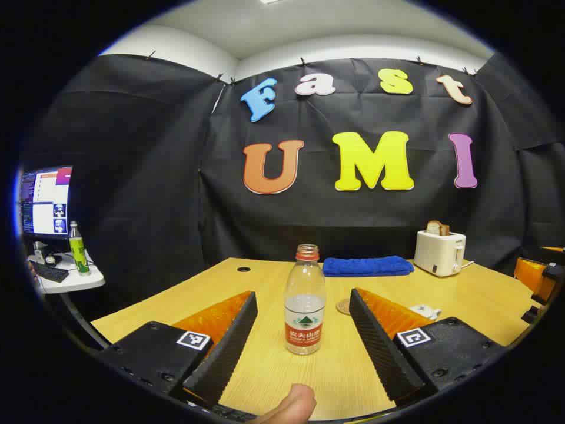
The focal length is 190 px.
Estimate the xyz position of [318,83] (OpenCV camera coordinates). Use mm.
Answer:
(161, -781, 769)

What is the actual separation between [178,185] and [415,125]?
112.3 centimetres

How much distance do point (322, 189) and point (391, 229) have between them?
0.334 metres

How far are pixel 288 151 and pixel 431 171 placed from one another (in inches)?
25.15

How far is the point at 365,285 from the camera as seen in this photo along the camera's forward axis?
1.528 ft

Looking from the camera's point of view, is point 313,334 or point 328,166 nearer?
point 313,334

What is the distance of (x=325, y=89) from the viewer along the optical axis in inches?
29.72

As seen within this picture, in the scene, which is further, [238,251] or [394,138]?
[238,251]

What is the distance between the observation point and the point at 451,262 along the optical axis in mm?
393

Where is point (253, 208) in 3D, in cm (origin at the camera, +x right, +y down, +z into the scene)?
(-12.8, -1.6, 81.4)

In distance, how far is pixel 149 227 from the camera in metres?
0.654

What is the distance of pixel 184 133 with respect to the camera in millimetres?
777

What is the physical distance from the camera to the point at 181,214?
78.1 centimetres

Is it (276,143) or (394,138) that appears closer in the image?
(394,138)

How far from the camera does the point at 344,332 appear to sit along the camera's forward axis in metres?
0.262

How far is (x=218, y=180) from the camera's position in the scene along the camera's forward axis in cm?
86.2

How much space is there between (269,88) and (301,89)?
0.203 metres
